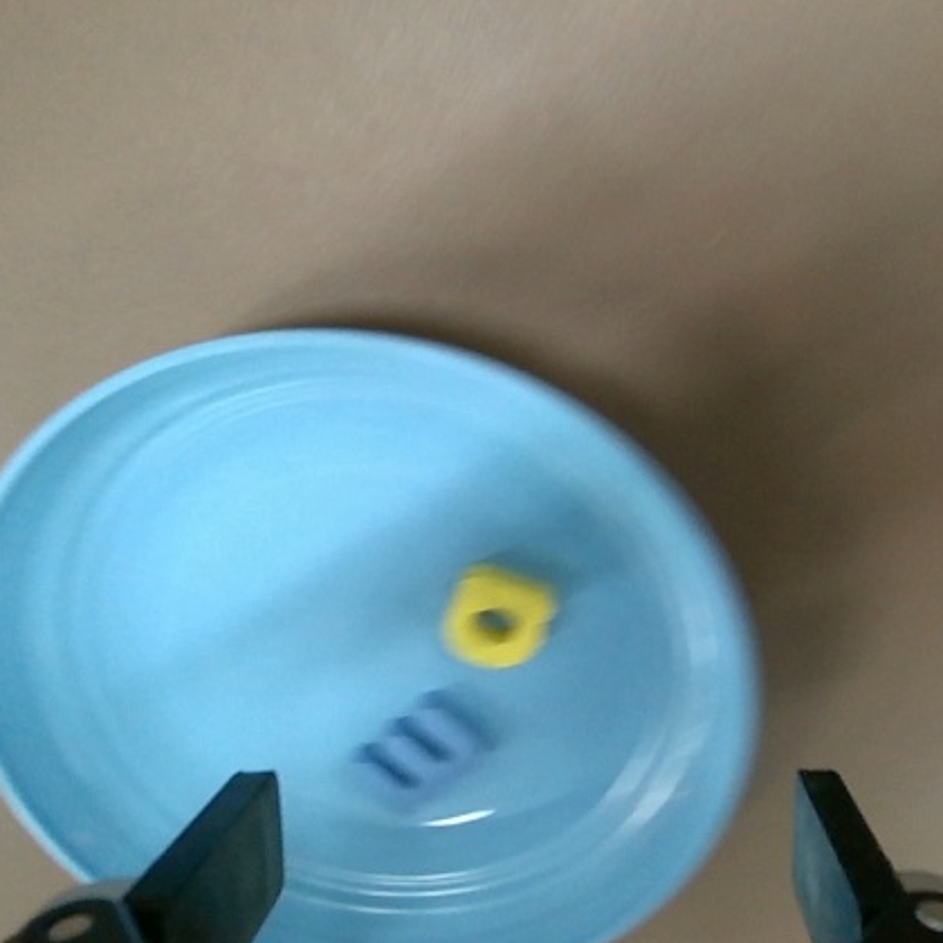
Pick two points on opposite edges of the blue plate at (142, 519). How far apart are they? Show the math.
Physical size ≈ 19.4 cm
Opposite edges: (7, 465), (710, 850)
Size in the image = √((710 − 7)² + (850 − 465)²) = 802 px
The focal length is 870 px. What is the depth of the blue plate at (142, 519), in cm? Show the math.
Depth = focal length × physical size ÷ size in the image = 870 × 19.4 ÷ 802 = 21.0 cm
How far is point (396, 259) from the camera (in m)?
0.202
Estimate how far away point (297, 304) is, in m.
0.206
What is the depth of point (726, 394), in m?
0.213
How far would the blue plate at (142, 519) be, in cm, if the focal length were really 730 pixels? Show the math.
Depth = focal length × physical size ÷ size in the image = 730 × 19.4 ÷ 802 = 17.7 cm
